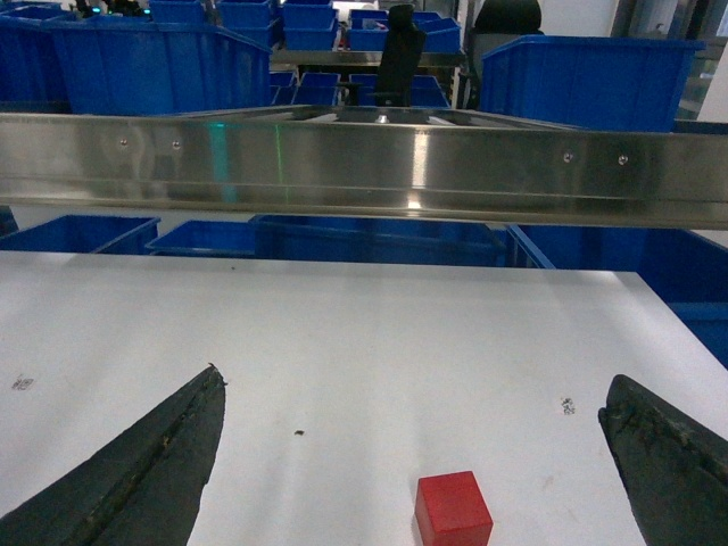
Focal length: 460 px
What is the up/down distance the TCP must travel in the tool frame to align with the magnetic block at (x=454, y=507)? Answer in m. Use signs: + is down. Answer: +0.168
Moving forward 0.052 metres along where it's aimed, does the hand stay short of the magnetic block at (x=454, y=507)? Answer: Yes.
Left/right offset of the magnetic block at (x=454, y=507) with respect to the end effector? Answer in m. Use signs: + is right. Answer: +0.034
